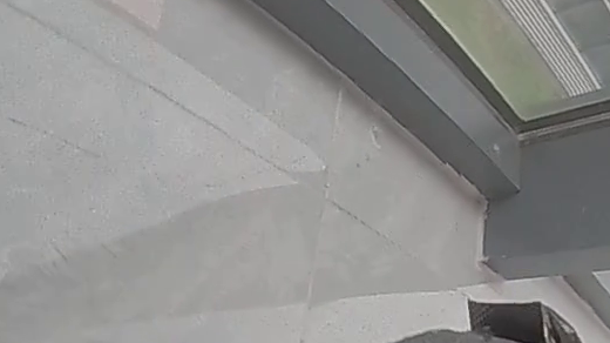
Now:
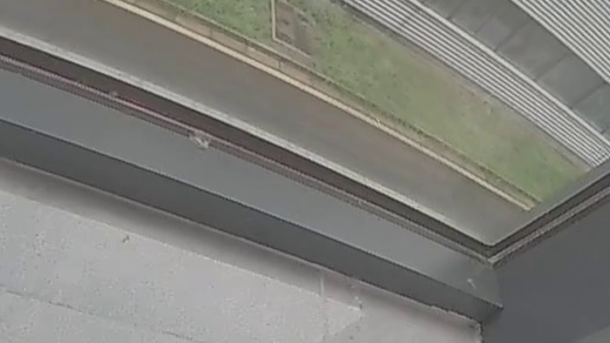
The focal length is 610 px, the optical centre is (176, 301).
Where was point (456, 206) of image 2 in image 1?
[497, 66]
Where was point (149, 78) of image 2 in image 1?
out of view
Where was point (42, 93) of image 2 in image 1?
out of view
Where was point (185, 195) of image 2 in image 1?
out of view
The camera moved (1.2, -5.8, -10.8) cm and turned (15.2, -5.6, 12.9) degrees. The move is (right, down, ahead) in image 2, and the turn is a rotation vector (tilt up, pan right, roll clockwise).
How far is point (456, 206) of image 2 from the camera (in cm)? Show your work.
In image 1: (497, 66)
Lens distortion: too large to triangulate
Depth: about 68.0 cm
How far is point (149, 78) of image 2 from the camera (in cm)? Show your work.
In image 1: out of view, so can't triangulate
Depth: about 54.2 cm
